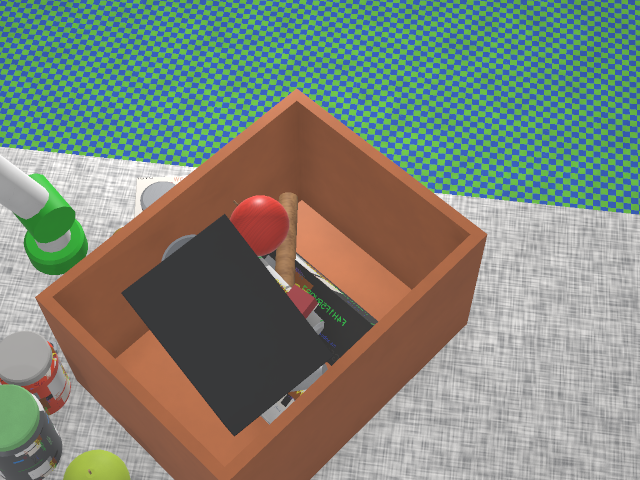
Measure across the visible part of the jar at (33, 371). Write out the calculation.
Physical size ≈ 5.8 cm
Opposite edges: (23, 387), (51, 345)
Size in pixels = √((51 − 23)² + (387 − 345)²) = 50 px
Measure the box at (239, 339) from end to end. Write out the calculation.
Physical size ≈ 18.2 cm
Opposite edges: (173, 253), (282, 396)
Size in pixels = √((282 − 173)² + (396 − 253)²) = 180 px
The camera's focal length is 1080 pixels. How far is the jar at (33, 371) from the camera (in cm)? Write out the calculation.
Depth = focal length × physical size / size in pixels = 1080 × 5.8 / 50 = 125.3 cm
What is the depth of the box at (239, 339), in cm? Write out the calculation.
Depth = focal length × physical size / size in pixels = 1080 × 18.2 / 180 = 109.2 cm
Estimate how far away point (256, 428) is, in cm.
130.9
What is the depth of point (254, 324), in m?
1.091
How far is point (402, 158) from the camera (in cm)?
236.8
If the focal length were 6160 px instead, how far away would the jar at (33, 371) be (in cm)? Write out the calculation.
Depth = focal length × physical size / size in pixels = 6160 × 5.8 / 50 = 714.6 cm
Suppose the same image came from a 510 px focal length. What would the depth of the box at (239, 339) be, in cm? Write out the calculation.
Depth = focal length × physical size / size in pixels = 510 × 18.2 / 180 = 51.6 cm
